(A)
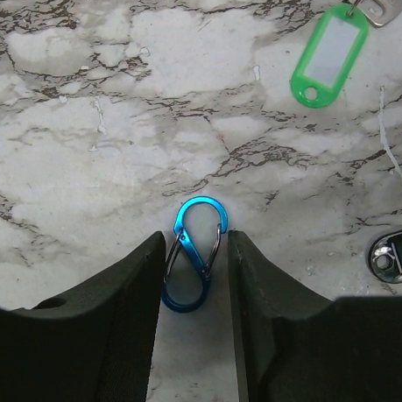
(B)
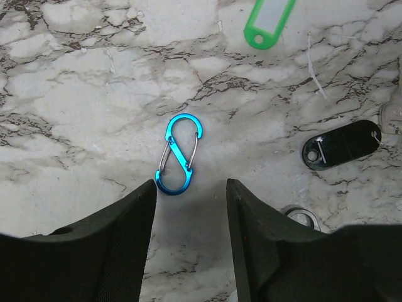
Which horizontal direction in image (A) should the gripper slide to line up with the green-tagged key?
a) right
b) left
a) right
